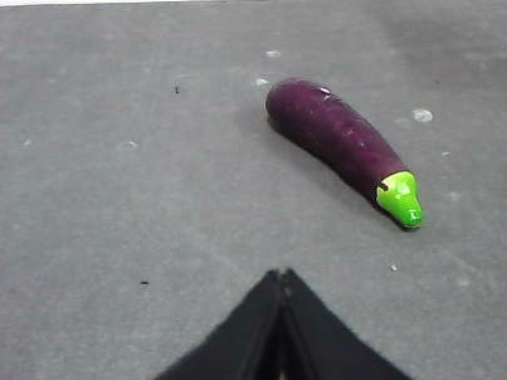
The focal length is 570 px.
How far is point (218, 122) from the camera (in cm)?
45.4
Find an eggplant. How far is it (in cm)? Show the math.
Position in the image: (347, 146)
Opposite edges: (334, 172), (370, 125)
Size in pixels = √((370 - 334)² + (172 - 125)²) = 59 px
Real size ≈ 4.0 cm
Distance from the camera = focal length × real size / size in pixels = 570 × 4.0 / 59 = 38.6 cm
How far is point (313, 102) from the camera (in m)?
0.394
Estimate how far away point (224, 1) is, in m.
0.726
